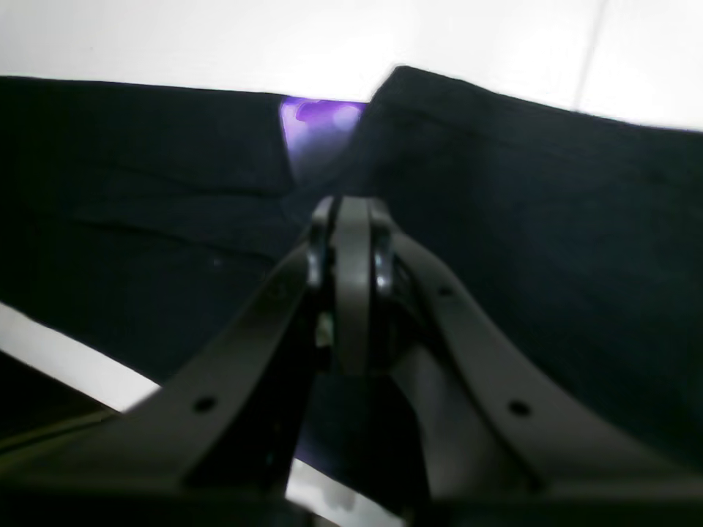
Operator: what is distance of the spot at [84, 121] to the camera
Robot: Roughly 0.286 m from the viewpoint.
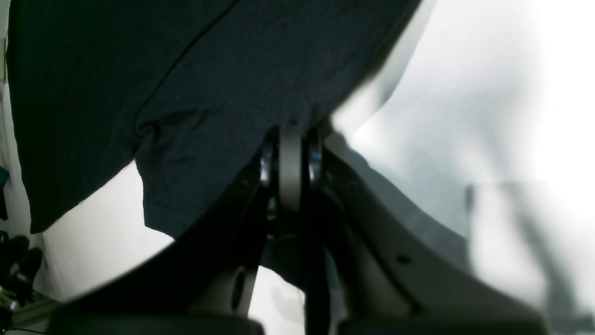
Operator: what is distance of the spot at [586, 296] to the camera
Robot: Roughly 0.069 m from the viewpoint.
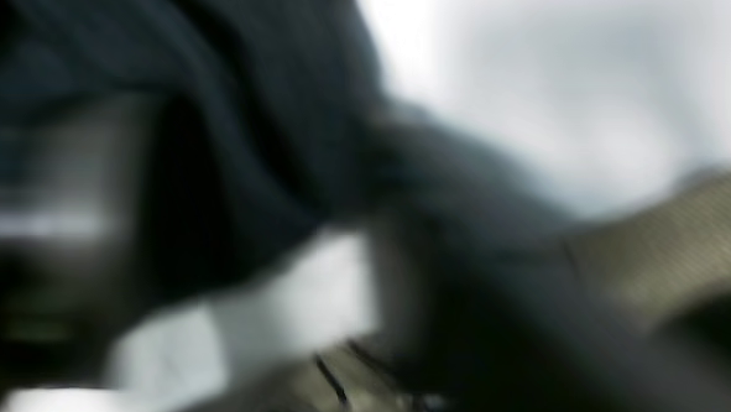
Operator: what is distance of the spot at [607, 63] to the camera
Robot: Roughly 0.106 m from the viewpoint.
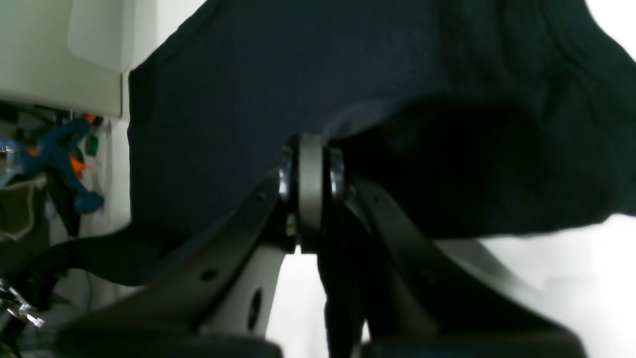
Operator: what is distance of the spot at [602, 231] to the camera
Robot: Roughly 0.134 m from the viewpoint.
